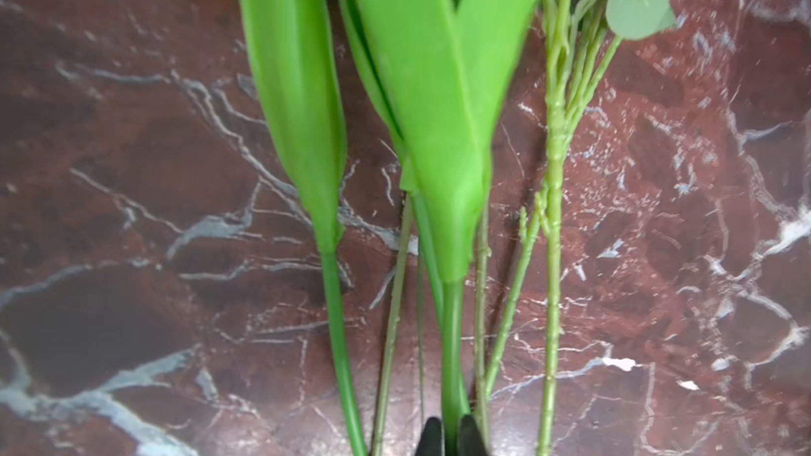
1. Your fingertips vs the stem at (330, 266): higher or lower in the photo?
Lower
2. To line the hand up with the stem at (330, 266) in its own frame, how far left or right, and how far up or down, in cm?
Left 4.0 centimetres; up 3.1 centimetres
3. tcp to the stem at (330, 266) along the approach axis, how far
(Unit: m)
0.033 metres
